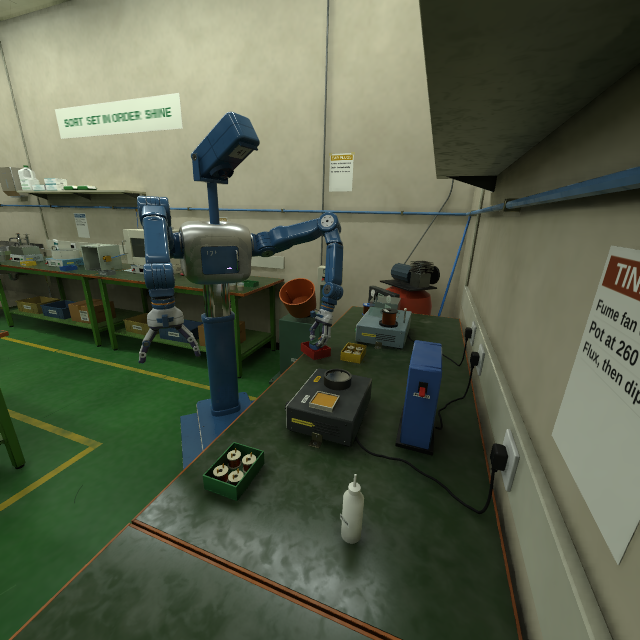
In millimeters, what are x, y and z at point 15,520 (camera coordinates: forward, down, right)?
(1477, 953, -1447)

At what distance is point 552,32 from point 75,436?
2734 mm

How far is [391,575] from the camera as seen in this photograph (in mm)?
554

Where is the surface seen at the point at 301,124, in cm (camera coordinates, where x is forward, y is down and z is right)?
(267.5, -168.3, -15.9)

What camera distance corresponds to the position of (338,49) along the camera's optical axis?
7.940 feet

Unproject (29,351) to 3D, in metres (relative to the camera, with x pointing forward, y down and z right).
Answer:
(3.240, 0.328, -3.029)

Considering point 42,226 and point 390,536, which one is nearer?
point 390,536

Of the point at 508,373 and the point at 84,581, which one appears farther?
the point at 508,373

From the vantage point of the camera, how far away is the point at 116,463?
1.827 metres

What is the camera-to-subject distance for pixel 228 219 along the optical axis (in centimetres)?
318.7

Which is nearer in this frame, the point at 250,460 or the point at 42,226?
the point at 250,460

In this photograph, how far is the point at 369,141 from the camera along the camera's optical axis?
2530 mm

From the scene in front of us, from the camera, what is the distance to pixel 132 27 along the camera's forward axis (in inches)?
116.22

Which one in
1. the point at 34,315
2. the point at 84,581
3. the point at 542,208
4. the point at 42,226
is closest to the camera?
the point at 84,581

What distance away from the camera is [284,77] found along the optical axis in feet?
8.576

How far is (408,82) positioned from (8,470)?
3.621 m

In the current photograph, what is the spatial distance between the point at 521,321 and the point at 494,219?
2.488 ft

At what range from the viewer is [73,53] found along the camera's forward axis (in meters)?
3.259

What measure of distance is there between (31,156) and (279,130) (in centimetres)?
347.9

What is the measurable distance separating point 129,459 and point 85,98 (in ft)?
12.588

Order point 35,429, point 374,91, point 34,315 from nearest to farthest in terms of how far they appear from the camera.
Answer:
1. point 35,429
2. point 374,91
3. point 34,315

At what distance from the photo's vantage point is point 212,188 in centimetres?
133.5

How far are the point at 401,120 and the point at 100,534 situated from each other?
124.85 inches
